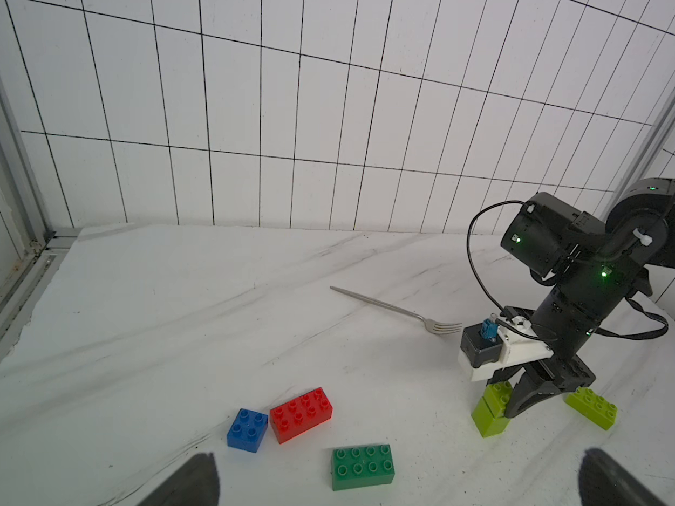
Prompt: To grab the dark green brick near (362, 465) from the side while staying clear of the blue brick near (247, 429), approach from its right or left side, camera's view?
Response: right

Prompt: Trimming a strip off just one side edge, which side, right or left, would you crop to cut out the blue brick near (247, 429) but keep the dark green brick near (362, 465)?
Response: left

